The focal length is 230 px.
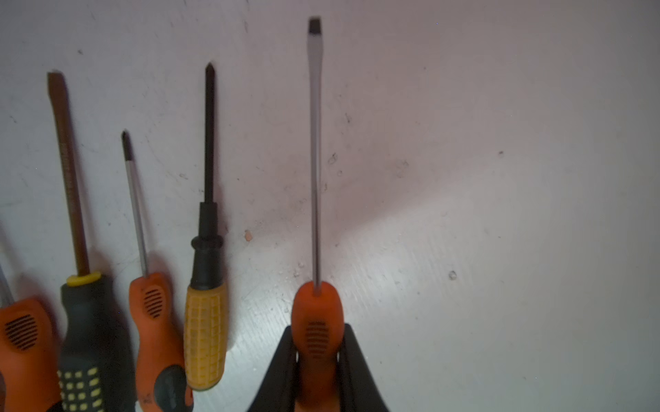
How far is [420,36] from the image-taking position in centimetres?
12.0

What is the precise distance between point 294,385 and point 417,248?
103mm

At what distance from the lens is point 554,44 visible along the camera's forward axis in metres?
0.125

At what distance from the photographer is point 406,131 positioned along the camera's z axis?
0.419 feet

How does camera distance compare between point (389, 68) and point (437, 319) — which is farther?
point (437, 319)

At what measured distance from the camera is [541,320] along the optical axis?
0.153 meters

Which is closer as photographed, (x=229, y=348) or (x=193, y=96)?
(x=193, y=96)

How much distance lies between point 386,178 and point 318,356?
0.092m

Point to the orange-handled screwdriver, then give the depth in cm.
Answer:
[314,159], 12.7 cm

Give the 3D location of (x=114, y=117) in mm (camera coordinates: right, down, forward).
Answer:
(-106, -42, 118)

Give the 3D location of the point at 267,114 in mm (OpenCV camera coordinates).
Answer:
(-29, -45, 122)

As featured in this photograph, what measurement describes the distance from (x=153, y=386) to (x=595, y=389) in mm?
288

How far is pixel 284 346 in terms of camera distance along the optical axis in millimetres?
72

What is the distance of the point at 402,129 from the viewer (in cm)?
12.7

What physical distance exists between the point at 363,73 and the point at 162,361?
17.7cm

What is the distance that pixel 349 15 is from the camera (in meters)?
0.117

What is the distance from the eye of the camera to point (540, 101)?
0.129 metres
